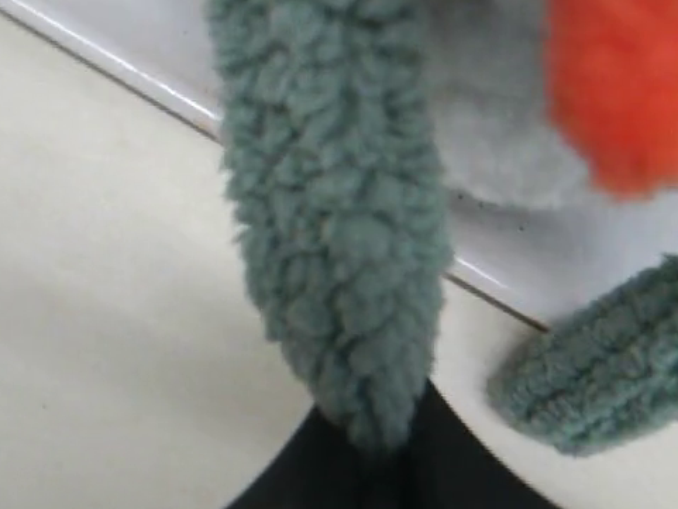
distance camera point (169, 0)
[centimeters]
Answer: 19.1 centimeters
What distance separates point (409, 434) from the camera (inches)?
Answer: 3.6 inches
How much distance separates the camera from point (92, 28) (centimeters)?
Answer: 18.9 centimeters
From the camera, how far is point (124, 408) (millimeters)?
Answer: 184 millimeters
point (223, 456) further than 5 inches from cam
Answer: Yes
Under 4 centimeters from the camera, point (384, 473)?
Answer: No
